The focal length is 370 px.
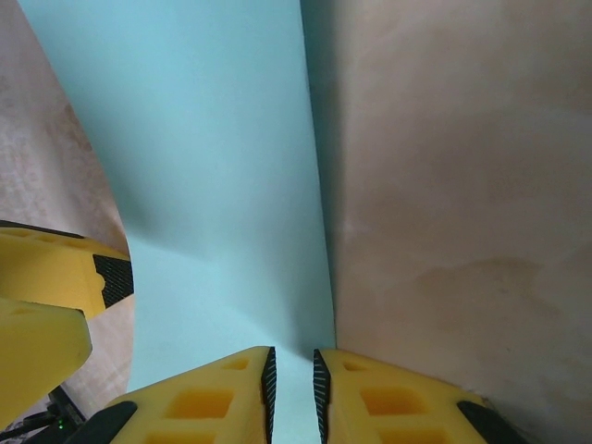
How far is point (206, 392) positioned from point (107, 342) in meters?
0.19

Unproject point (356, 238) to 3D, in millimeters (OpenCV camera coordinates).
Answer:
(12, 2, 73)

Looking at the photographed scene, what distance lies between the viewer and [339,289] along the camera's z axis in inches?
3.18

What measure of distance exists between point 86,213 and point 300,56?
154 mm

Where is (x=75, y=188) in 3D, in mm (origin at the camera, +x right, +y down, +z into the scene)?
(-110, -19, 179)

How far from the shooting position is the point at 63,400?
413mm

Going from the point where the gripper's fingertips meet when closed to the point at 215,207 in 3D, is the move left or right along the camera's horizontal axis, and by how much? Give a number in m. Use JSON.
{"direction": "left", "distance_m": 0.023}

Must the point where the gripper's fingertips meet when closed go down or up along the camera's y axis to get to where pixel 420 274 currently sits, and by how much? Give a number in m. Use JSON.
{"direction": "up", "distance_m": 0.027}

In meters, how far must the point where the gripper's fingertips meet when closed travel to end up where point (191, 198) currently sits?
0.06

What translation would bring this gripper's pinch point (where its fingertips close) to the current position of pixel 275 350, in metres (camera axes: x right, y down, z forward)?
(-0.007, 0.000, 0.009)

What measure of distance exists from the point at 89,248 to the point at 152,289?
0.03 meters

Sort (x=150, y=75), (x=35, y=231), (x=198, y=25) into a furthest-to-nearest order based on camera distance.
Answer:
(x=35, y=231), (x=150, y=75), (x=198, y=25)

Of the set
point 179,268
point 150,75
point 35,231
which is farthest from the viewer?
point 35,231

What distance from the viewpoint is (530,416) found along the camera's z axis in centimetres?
6.0

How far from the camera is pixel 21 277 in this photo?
14.3cm

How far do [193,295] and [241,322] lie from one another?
2.5 centimetres

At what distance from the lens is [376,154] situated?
0.07m

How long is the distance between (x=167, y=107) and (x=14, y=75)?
149 millimetres

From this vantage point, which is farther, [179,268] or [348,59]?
[179,268]

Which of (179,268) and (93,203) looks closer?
(179,268)

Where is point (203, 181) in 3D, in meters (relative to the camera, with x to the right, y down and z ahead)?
(-0.026, -0.012, 0.102)

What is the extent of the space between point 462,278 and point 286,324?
50mm

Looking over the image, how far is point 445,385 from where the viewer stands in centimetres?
6.8

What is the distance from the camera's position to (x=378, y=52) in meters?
0.06

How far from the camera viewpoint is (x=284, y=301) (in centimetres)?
9.4

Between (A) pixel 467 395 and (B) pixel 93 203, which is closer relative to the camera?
(A) pixel 467 395

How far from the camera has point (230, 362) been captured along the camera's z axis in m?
0.08
